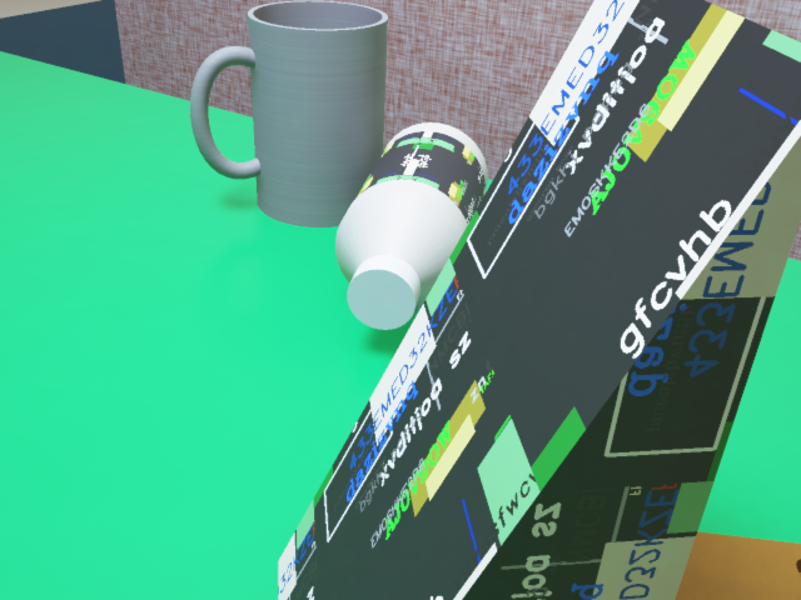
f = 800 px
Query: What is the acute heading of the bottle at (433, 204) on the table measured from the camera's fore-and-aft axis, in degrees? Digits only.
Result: 9
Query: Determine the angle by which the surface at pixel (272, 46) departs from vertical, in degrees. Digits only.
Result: 0
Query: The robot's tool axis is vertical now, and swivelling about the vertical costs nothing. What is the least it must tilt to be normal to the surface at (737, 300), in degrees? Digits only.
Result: 90
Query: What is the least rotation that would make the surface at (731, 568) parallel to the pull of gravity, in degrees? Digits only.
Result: 90
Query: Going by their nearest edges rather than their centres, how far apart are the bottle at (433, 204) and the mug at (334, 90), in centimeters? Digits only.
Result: 0.6
